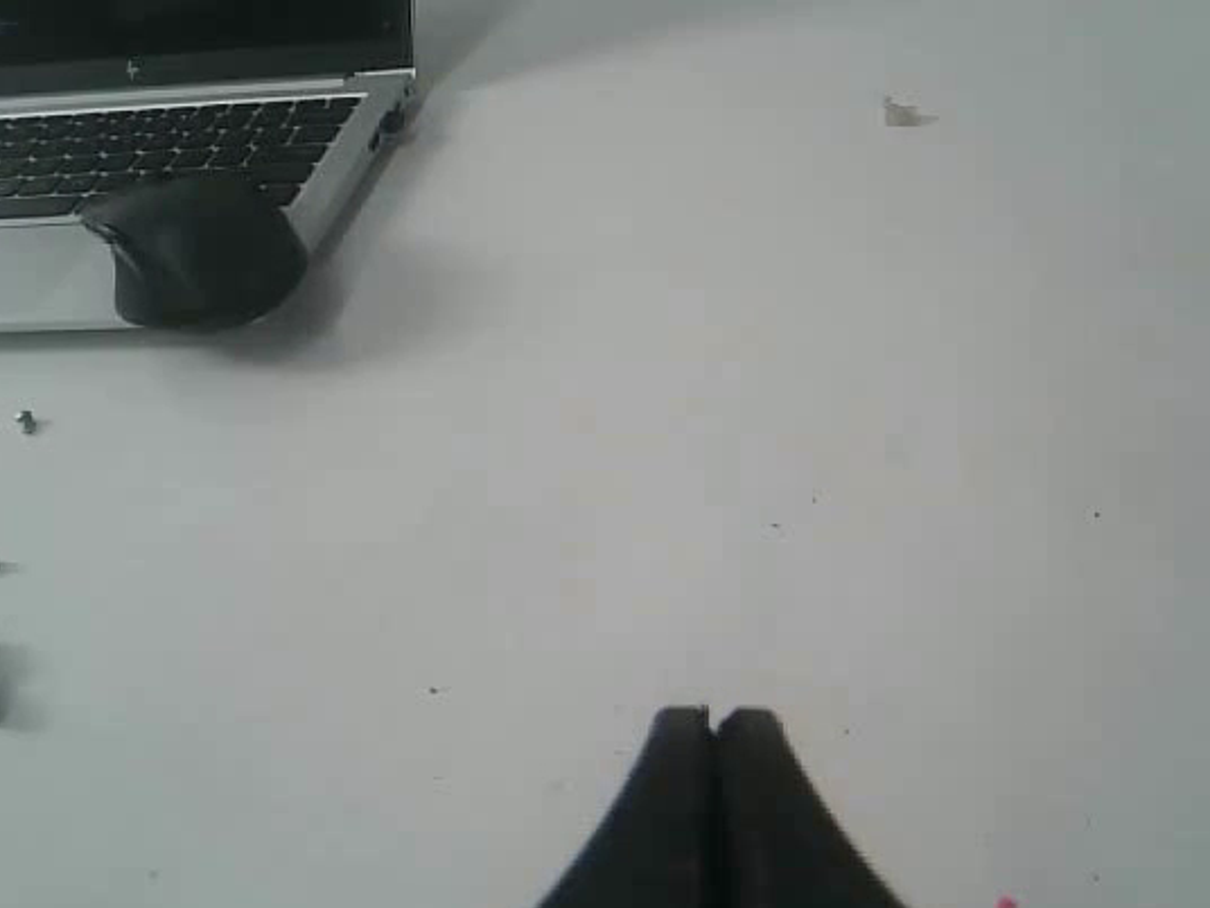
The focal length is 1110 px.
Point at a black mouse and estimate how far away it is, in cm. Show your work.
Pixel: (211, 258)
Edge pixels: (116, 279), (289, 221)
Span in the image = sqrt((289 - 116)^2 + (279 - 221)^2) = 182 px
Physical span ≈ 6.4 cm
Distance = focal length * physical span / span in the image = 1110 * 6.4 / 182 = 39.0 cm
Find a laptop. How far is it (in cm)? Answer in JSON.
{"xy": [109, 95], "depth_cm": 56.0}
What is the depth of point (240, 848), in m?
0.266
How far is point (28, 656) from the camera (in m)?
0.320
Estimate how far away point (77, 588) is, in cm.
33.7
